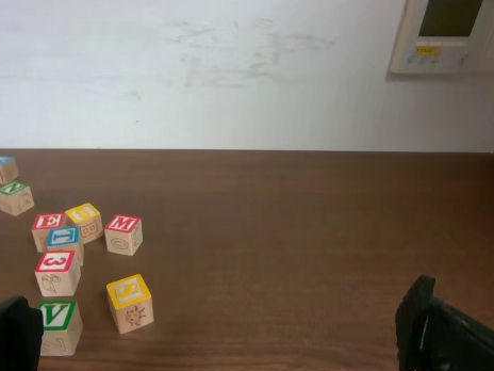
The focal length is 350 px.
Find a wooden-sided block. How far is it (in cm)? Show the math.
Position in the image: (63, 325)
Edges: (60, 301), (62, 355)
Apparent span = √((62 - 60)² + (355 - 301)²) = 54 px
True span ≈ 4.1 cm
Depth = focal length × true span / apparent span = 350 × 4.1 / 54 = 26.6 cm
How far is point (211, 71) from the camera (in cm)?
56.1
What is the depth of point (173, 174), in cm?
54.6
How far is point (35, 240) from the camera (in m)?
0.37
